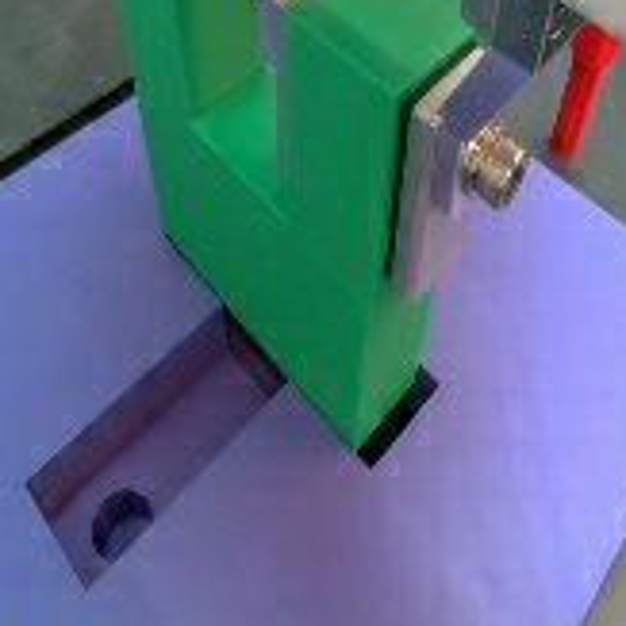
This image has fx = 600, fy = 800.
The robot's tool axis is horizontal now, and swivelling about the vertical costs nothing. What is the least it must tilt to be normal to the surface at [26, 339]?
89 degrees
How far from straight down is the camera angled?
41 degrees
